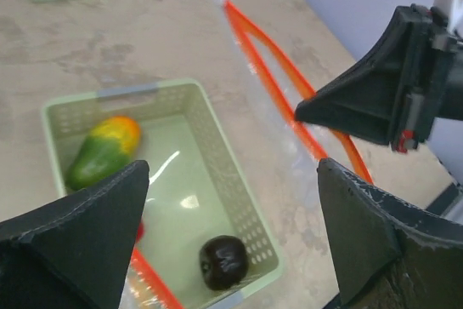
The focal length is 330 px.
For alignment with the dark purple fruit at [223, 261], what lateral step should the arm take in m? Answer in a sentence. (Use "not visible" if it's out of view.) To be in line with the dark purple fruit at [223, 261], the fingertips should slide 0.025 m left.
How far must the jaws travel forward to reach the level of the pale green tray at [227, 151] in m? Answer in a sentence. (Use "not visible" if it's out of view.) The fingertips would come level with the pale green tray at [227, 151] after a forward move of 0.183 m.
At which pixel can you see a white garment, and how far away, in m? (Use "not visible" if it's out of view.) not visible
